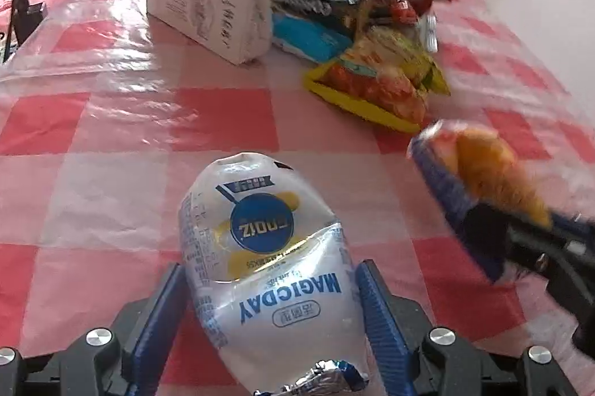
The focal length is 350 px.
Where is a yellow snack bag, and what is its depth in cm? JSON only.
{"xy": [379, 82], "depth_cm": 18.5}
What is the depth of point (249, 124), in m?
0.19
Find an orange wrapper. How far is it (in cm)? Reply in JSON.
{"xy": [488, 173], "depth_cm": 12.7}
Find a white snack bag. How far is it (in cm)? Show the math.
Pixel: (271, 264)
Opposite edges: (192, 300), (350, 259)
Size in the image = √((350 − 192)² + (300 − 259)²) = 163 px
Actual size ≈ 5.3 cm
Depth = focal length × actual size ÷ size in the image = 350 × 5.3 ÷ 163 = 11.4 cm
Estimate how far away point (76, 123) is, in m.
0.18
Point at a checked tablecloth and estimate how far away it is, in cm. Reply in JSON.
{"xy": [49, 219], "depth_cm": 13.6}
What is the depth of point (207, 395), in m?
0.10
